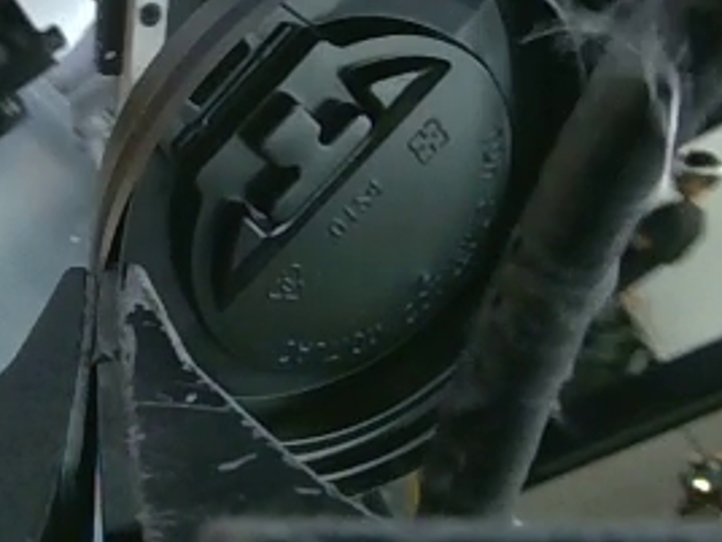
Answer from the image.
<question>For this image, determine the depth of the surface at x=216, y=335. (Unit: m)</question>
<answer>0.180 m</answer>
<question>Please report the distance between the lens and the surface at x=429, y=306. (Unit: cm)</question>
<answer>19.9 cm</answer>
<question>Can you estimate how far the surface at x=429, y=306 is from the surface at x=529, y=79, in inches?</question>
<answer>1.6 in</answer>
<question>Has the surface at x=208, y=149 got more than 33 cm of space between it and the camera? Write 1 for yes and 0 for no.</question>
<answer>0</answer>
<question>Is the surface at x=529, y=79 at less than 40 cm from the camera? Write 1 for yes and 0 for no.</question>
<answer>1</answer>
